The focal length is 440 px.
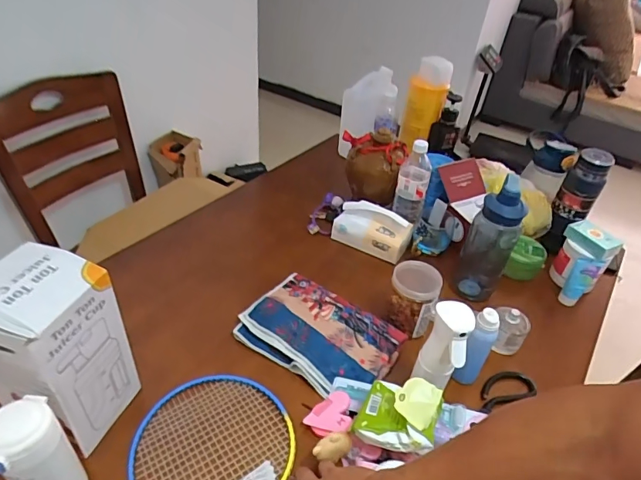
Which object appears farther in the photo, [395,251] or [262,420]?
[395,251]

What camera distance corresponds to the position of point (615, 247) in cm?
87.4

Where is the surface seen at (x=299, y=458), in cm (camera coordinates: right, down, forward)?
(-3.0, 31.3, 63.8)

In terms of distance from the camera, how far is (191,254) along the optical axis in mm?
899

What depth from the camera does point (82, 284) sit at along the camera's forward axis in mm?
506

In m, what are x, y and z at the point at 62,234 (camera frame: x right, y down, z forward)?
(-0.795, -0.018, 1.368)

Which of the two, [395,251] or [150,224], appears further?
[150,224]

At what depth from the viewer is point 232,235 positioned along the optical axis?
961 millimetres

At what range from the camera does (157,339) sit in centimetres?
77.0

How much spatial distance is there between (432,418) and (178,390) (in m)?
0.38

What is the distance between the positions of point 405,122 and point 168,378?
86.9 centimetres

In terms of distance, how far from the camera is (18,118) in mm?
1179

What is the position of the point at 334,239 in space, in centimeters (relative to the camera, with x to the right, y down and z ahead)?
(3.1, -0.1, 102.0)

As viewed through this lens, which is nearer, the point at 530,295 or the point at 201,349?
the point at 201,349

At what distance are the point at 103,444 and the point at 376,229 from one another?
2.060ft

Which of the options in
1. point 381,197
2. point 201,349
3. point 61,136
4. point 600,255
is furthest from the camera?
point 61,136

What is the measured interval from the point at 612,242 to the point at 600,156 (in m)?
0.22

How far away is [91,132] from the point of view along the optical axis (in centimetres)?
131.5

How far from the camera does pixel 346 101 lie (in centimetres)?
127.5

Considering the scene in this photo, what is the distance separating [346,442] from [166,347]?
1.160ft

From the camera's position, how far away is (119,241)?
1342 millimetres

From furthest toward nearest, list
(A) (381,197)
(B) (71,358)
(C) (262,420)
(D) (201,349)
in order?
(A) (381,197) > (D) (201,349) > (C) (262,420) > (B) (71,358)

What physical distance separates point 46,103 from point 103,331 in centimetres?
94.2
